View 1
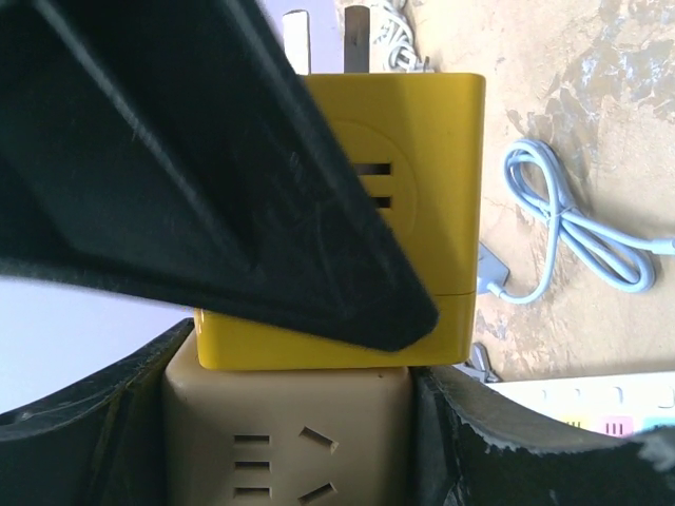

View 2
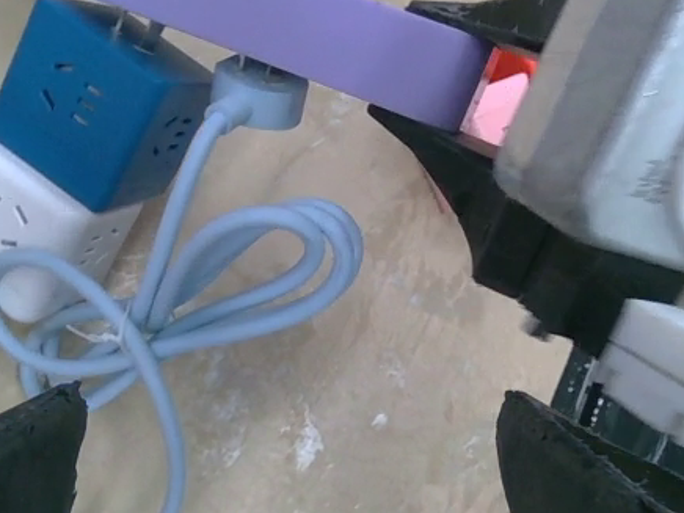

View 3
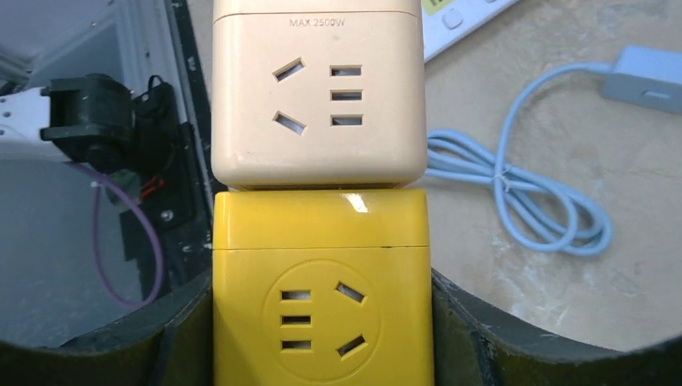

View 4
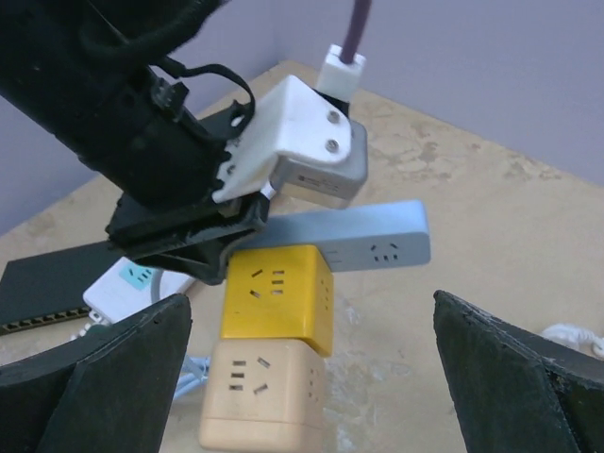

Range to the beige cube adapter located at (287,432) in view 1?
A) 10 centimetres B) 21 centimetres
A
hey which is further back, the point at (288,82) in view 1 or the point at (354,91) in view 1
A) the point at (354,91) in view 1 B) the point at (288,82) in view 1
A
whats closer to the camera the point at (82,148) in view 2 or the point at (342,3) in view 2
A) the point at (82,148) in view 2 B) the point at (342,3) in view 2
B
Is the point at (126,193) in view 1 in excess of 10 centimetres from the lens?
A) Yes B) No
B
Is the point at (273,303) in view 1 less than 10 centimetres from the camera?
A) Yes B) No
A
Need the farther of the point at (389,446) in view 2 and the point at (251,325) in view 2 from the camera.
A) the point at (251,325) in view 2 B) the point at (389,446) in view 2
B
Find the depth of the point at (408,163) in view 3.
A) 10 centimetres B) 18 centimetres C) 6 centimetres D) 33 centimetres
A
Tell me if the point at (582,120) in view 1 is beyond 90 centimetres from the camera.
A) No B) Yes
A
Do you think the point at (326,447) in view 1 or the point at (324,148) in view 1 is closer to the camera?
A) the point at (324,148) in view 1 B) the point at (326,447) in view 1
A
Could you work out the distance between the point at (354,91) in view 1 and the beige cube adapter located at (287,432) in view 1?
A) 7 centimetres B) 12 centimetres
A
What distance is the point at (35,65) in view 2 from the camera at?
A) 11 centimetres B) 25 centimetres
B
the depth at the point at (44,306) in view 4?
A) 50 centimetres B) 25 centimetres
A
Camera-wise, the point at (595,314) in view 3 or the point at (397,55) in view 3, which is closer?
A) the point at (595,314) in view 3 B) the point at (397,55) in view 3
B
